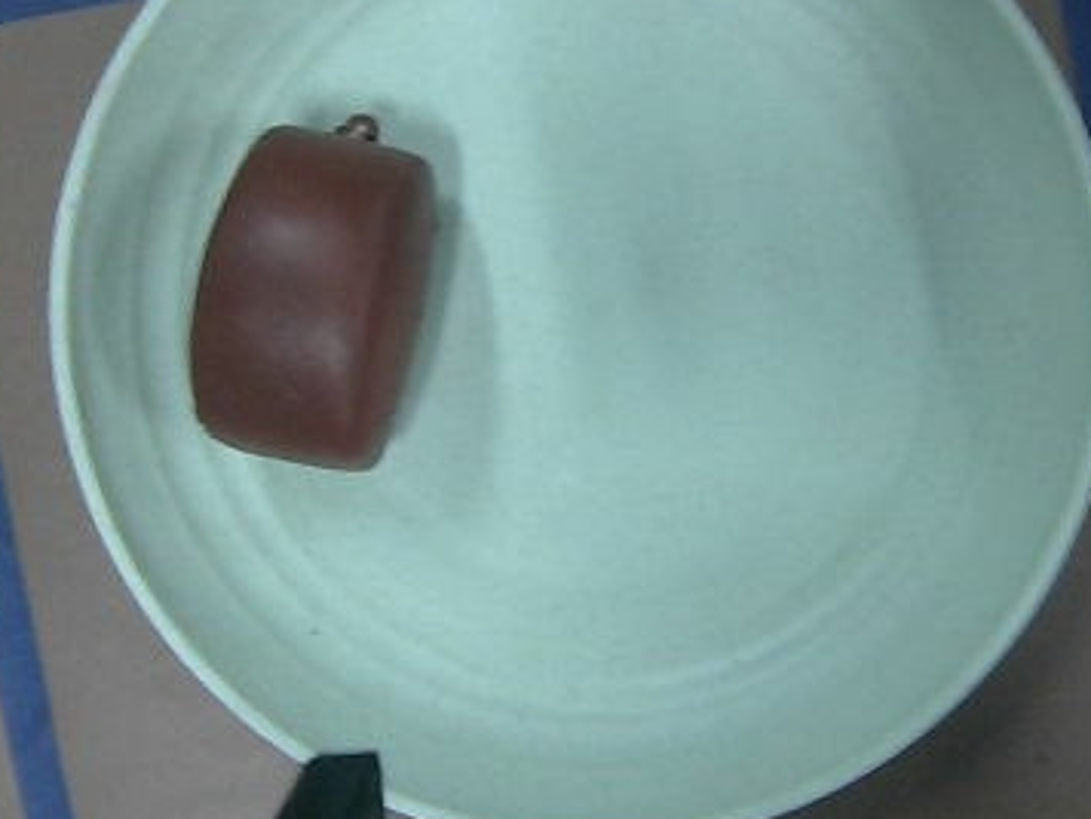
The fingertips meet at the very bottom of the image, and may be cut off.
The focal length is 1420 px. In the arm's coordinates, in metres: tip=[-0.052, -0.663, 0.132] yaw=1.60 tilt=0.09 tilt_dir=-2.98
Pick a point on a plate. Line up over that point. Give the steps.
Plate: pixel (733, 480)
Where the gripper would land: (767, 546)
Error right in the image ≈ -0.007 m
Error up in the image ≈ 0.014 m
Image right, in the arm's axes = (cos(yaw), sin(yaw)) = (cos(1.60), sin(1.60)) = (-0.029, 1.000)
Image up, in the arm's axes = (-sin(yaw), cos(yaw)) = (-1.000, -0.029)
Move = error right · image right + error up · image up = -0.007 · (-0.029, 1.000) + 0.014 · (-1.000, -0.029) = (-0.014, -0.007) m
Target = tip + move = (-0.052, -0.663) + (-0.014, -0.007) = (-0.066, -0.670) m
Length of the move = √((-0.014)² + (-0.007)²) = 0.016 m
Lined up to begin with (within 0.02 m)? 0.016 < 0.02, so yes
